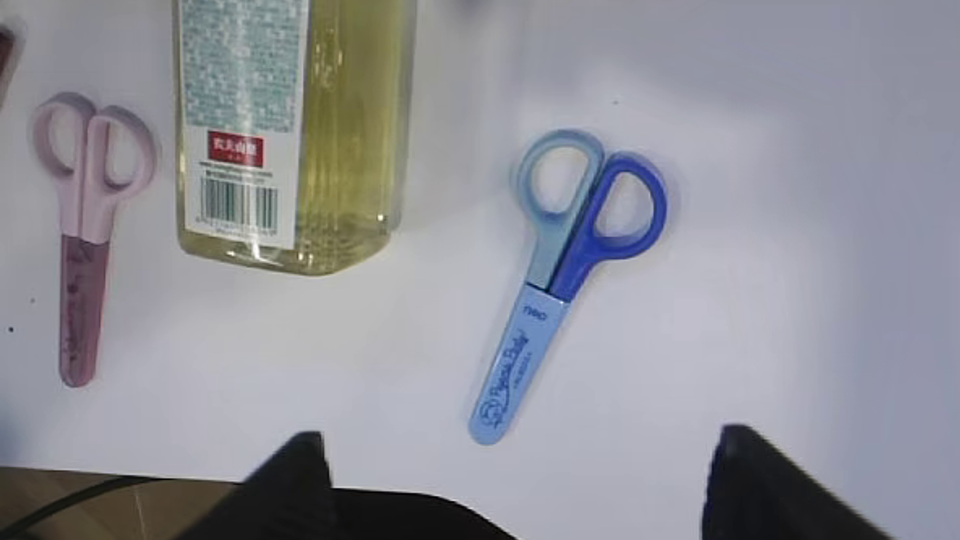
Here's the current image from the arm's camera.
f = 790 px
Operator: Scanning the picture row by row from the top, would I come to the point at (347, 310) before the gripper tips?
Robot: yes
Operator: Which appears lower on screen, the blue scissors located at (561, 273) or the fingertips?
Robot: the fingertips
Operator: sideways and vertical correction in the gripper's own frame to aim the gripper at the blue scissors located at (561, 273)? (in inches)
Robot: right by 0.8 inches, down by 1.5 inches
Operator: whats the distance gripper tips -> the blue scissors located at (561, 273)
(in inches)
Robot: 6.4 inches
